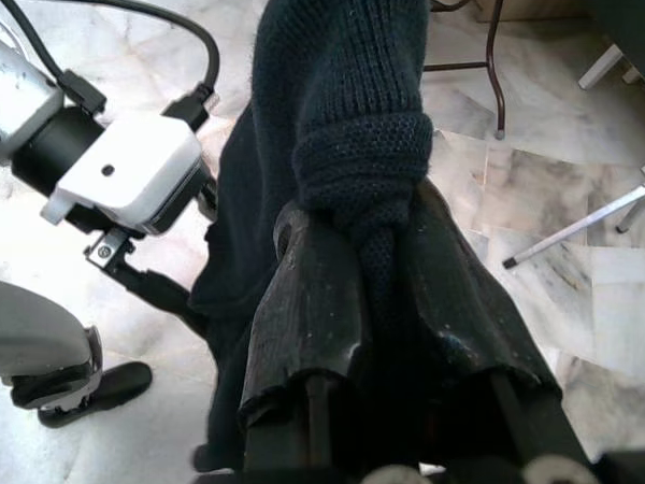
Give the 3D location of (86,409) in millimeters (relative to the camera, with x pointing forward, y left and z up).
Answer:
(771, 420, -297)

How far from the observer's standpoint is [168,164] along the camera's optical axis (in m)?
0.190

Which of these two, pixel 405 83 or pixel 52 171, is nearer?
pixel 405 83

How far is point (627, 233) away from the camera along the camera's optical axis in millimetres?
1267

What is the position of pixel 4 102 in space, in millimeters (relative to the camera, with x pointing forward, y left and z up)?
(209, 154, 68)

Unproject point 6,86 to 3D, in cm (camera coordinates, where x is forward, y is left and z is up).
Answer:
(20.9, 15.3, 7.6)

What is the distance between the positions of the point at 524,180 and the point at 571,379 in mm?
563

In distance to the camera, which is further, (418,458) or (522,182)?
(522,182)

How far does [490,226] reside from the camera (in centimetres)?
116.9

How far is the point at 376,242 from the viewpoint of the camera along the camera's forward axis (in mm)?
66

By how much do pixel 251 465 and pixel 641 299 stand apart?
140.9cm

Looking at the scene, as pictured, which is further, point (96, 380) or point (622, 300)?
point (622, 300)

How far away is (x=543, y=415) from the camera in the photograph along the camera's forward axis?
69 millimetres

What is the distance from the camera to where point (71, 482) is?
2.415 ft

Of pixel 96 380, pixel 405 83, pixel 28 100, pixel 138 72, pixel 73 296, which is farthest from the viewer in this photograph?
pixel 138 72

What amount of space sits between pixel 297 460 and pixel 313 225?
35 millimetres

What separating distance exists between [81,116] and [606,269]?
1331 millimetres

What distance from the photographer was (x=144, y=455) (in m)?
0.776

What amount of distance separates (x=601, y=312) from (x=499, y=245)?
1.015ft

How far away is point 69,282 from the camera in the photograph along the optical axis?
0.872 m

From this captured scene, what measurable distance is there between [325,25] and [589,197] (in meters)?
1.466

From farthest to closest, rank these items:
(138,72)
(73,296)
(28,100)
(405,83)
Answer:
(138,72) → (73,296) → (28,100) → (405,83)

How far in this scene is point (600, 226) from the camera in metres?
1.258
